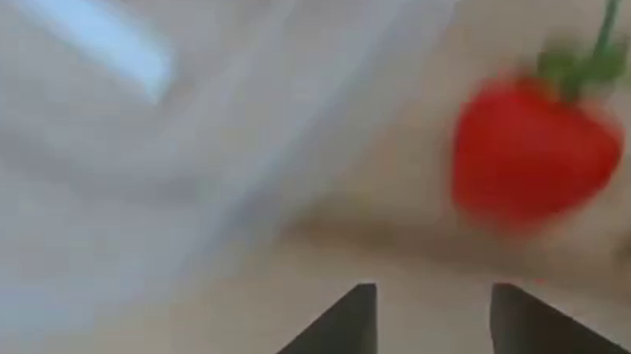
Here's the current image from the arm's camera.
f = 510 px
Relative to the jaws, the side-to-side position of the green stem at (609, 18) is 0.049 m right.
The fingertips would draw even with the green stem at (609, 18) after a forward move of 0.053 m.
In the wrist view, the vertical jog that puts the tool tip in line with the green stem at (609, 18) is 0.056 m up.
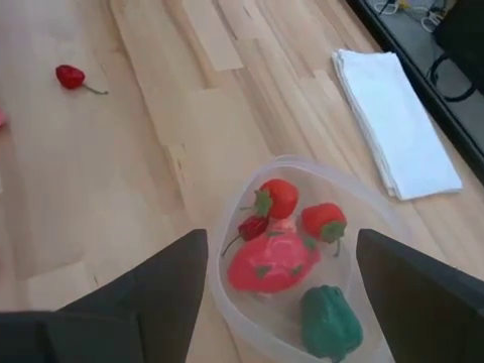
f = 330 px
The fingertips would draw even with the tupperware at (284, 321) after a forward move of 0.125 m.
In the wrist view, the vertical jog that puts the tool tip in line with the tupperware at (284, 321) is 0.155 m down.
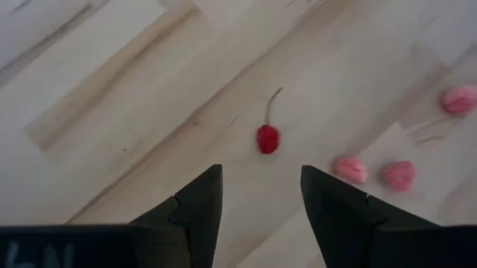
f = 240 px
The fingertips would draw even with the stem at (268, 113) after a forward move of 0.132 m.
